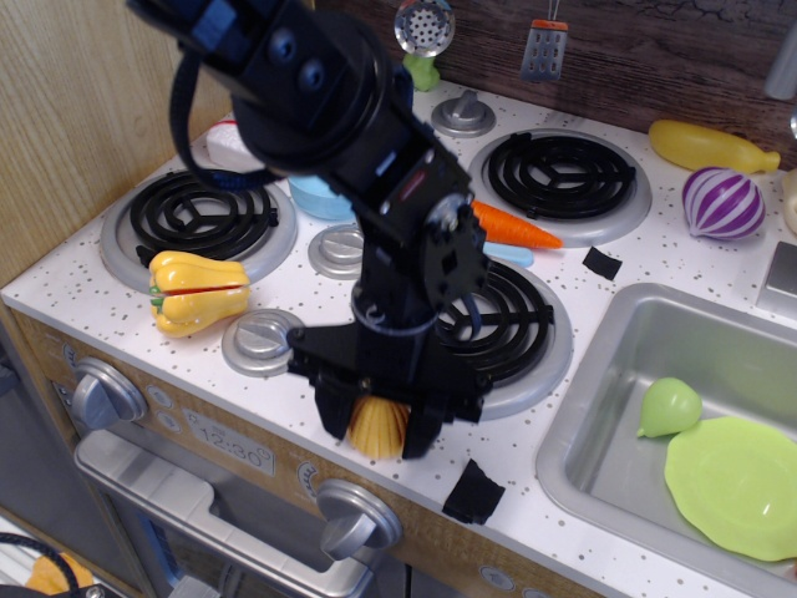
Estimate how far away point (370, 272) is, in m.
0.317
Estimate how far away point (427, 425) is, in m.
0.374
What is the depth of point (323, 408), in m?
0.386
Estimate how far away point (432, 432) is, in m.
0.378
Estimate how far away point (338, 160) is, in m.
0.209
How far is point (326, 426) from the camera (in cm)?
40.0
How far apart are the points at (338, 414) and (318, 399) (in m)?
0.014
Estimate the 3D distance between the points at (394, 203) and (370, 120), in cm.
5.1
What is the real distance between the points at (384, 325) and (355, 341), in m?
0.053
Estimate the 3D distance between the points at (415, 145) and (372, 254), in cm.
7.2
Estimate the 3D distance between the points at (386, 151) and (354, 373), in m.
0.164
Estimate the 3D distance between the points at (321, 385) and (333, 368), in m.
0.010
